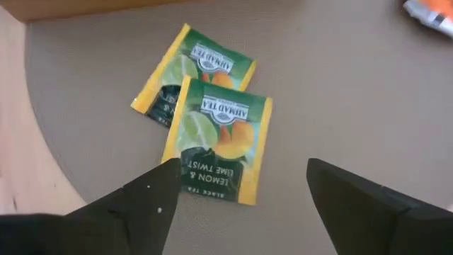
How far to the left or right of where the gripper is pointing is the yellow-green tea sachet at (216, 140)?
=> left by 0.016 m
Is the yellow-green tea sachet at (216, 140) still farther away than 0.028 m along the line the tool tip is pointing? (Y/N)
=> Y
